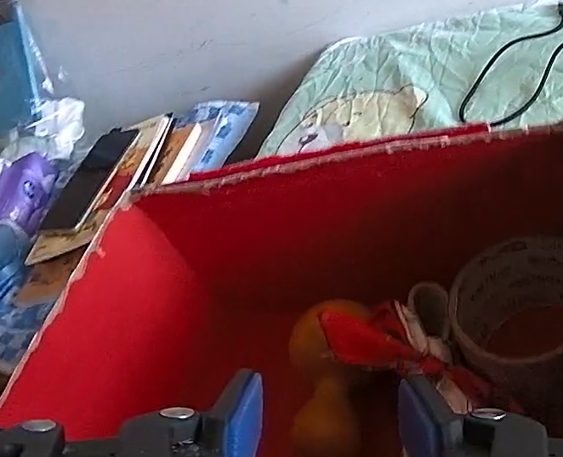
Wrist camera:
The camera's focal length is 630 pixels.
If I'm looking through this camera, how far away is the point at (202, 136) (cm)? Round it. Spell it out. Seventy-five centimetres.
If I'm looking through this camera, how far away is the point at (405, 149) (cm)? Round it. Spell it out. Thirty-one centimetres.
If I'm looking through this camera, how far away is the point at (560, 321) (cm)? Round it. Spell it out. Thirty-three centimetres.
If I'm looking through this camera, how far away is the point at (539, 201) (cm)? Round it. Spell it out. Thirty centimetres.
If I'm looking through this camera, how far away is the point at (212, 301) (cm)? Round it. Spell it out. Forty-seven centimetres.
If I'm looking through this camera, how far away is the point at (61, 209) (cm)? Round it. Spell it out. Seventy-one centimetres.
the depth at the point at (180, 444) (cm)? Round it. Spell it out. Ten centimetres.
